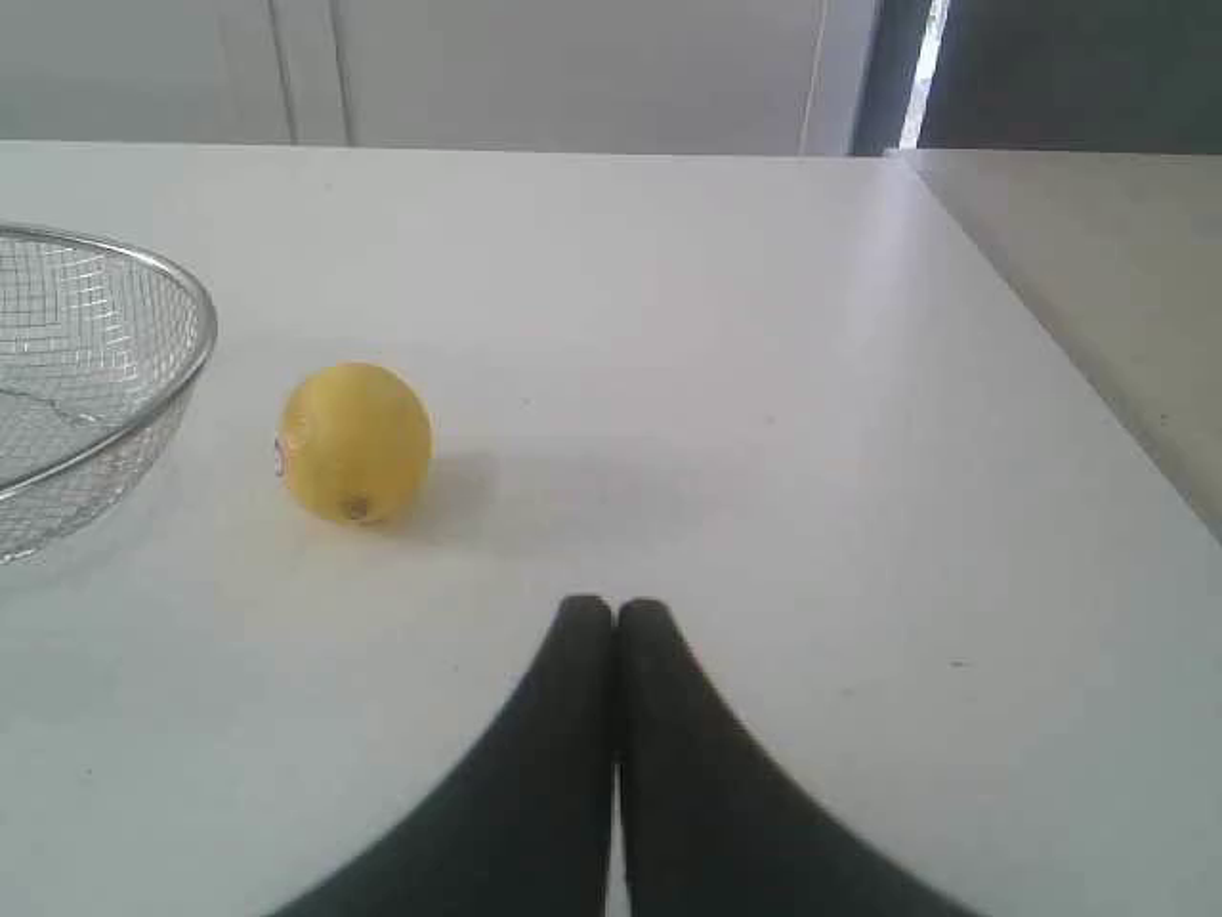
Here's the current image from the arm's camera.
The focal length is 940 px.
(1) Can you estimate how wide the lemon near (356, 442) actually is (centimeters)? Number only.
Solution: 5.6
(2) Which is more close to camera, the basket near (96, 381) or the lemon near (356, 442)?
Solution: lemon
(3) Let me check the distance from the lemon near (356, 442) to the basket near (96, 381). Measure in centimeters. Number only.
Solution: 16.5
